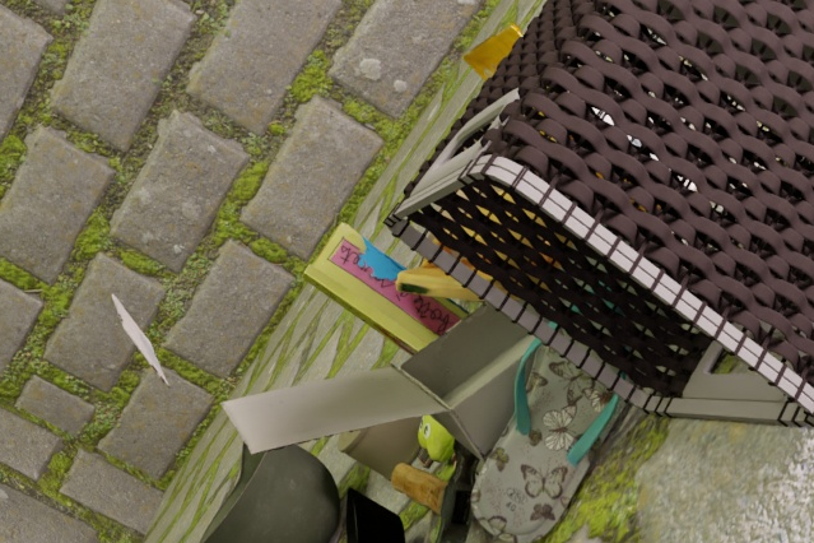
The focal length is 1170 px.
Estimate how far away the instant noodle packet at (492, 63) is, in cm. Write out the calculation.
Opposite edges: (453, 138), (697, 190)
True size ≈ 23.0 cm
Apparent size = √((697 − 453)² + (190 − 138)²) = 249 px
Depth = focal length × true size ÷ apparent size = 1170 × 23.0 ÷ 249 = 108.1 cm
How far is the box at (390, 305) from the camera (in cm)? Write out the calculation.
Opposite edges: (322, 247), (440, 335)
True size ≈ 16.9 cm
Apparent size = √((440 − 322)² + (335 − 247)²) = 147 px
Depth = focal length × true size ÷ apparent size = 1170 × 16.9 ÷ 147 = 134.5 cm
